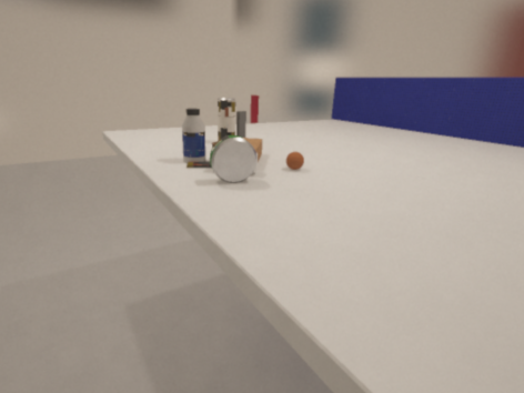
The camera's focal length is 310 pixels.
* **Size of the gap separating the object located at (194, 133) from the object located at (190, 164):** 0.8 cm
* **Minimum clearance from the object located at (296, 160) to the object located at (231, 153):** 9.8 cm
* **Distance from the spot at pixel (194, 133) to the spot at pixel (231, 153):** 16.6 cm
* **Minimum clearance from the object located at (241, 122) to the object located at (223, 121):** 1.6 cm
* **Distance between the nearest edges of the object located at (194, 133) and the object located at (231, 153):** 12.4 cm
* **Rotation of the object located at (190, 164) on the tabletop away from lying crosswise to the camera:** 9 degrees
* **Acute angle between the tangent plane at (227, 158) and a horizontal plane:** 90 degrees
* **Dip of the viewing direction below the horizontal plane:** 20 degrees
